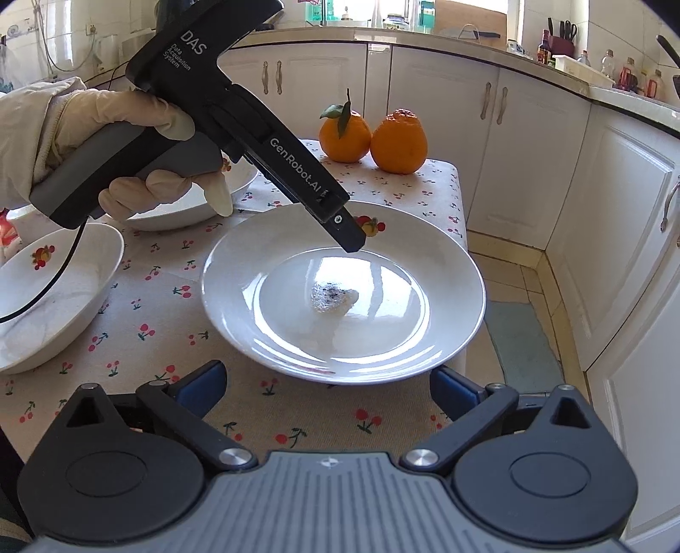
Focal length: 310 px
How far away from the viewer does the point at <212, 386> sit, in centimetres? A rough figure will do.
roughly 11 centimetres

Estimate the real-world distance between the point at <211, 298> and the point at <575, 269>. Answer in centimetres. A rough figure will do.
roughly 112 centimetres

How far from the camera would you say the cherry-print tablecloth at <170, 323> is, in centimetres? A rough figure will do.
roughly 19 centimetres

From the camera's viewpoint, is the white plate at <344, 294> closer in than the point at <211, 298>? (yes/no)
no

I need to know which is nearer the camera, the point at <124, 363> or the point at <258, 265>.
the point at <124, 363>

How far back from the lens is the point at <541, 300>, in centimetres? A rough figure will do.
roughly 102 centimetres

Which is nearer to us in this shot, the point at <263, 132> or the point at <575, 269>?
the point at <263, 132>

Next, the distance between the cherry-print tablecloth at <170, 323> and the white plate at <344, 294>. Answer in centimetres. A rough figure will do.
roughly 12 centimetres

